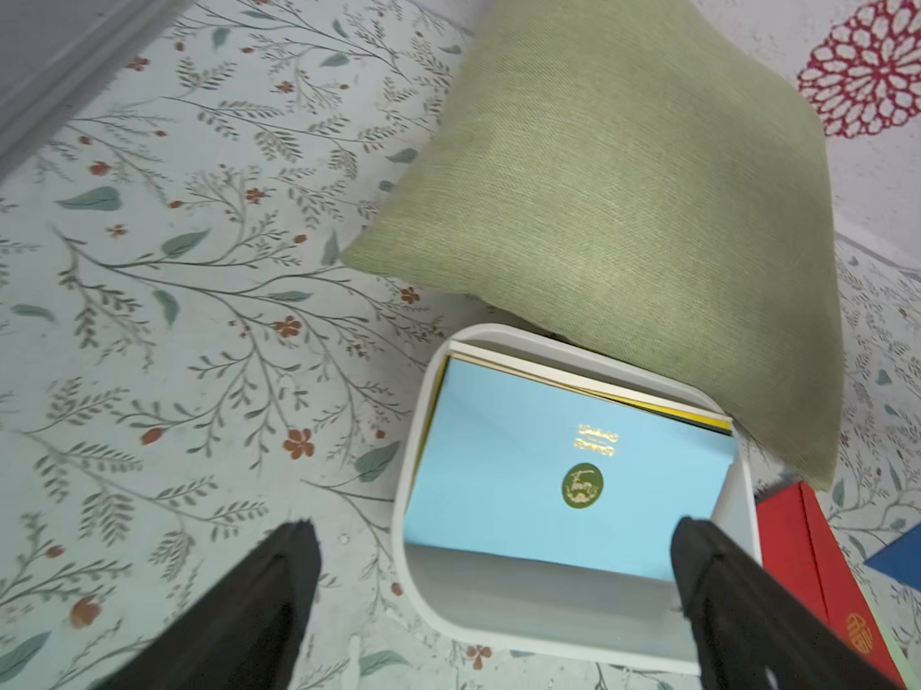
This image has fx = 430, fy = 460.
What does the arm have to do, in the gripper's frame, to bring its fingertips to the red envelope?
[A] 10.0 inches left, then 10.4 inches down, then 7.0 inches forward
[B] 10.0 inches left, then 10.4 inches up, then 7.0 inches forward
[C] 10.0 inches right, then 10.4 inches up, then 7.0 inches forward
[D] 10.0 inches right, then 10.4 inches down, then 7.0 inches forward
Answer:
[D] 10.0 inches right, then 10.4 inches down, then 7.0 inches forward
